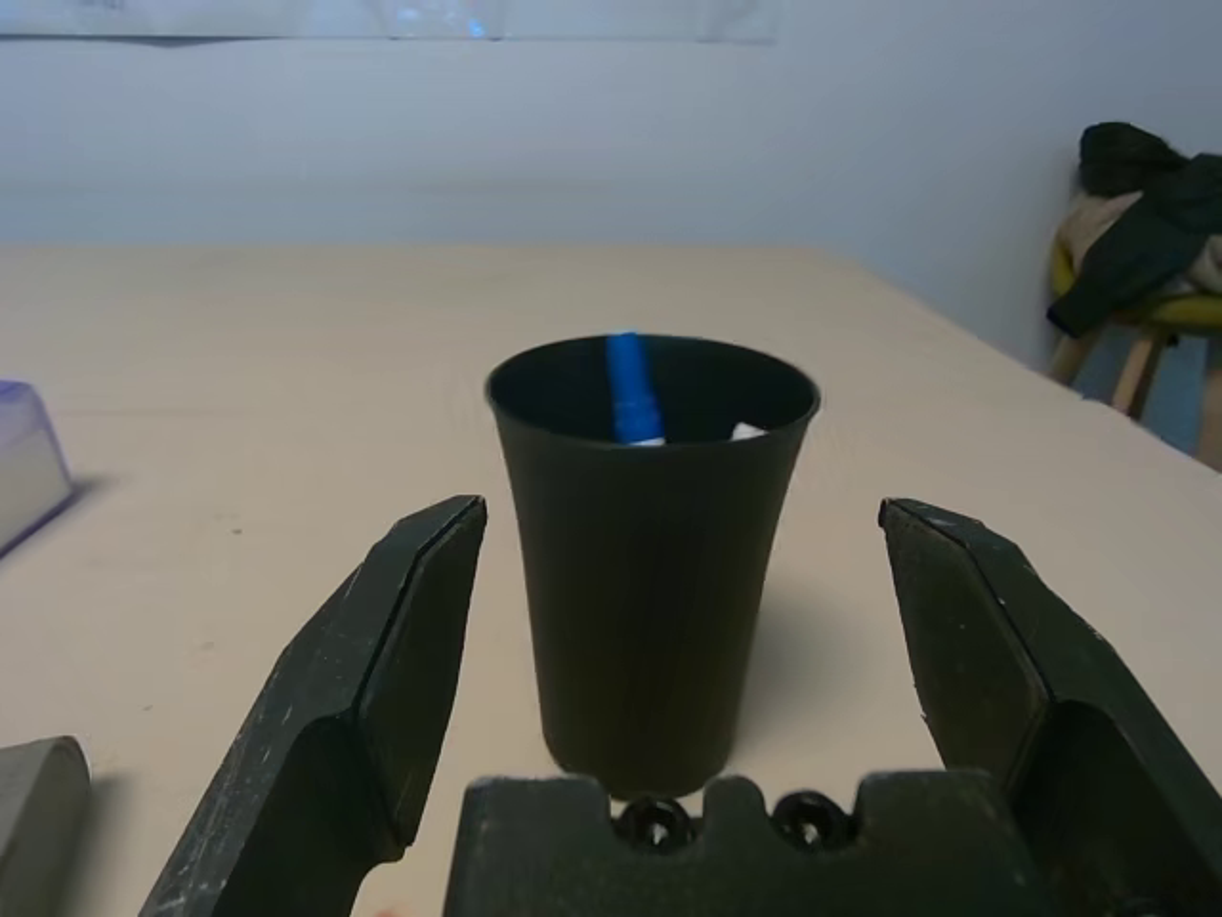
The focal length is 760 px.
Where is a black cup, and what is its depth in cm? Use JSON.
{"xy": [646, 539], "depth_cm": 16.9}
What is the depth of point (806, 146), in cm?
132.8
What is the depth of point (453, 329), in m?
0.644
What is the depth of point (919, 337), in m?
0.643
